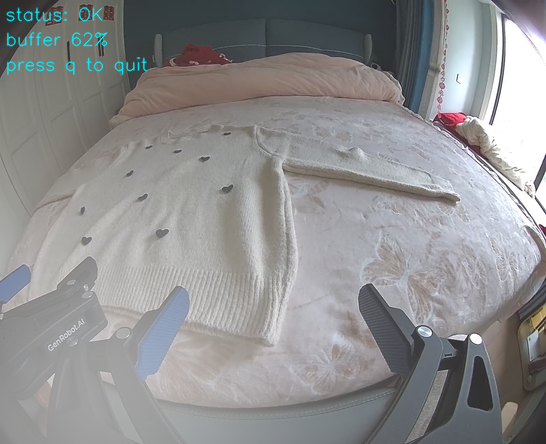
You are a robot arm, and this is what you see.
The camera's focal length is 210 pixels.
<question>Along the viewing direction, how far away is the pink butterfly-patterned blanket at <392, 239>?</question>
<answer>11.0 inches.</answer>
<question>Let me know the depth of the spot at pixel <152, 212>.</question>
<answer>12.0 inches.</answer>
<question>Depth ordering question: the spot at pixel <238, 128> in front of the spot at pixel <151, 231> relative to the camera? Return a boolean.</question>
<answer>False</answer>
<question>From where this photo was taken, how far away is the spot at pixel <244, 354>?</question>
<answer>7.1 inches.</answer>
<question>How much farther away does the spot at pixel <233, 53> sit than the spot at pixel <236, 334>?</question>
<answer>43.1 inches.</answer>
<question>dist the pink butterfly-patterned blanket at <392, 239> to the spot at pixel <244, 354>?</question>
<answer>9.9 inches.</answer>
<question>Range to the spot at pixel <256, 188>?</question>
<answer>13.4 inches.</answer>
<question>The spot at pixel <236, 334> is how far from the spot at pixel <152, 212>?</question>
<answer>9.5 inches.</answer>
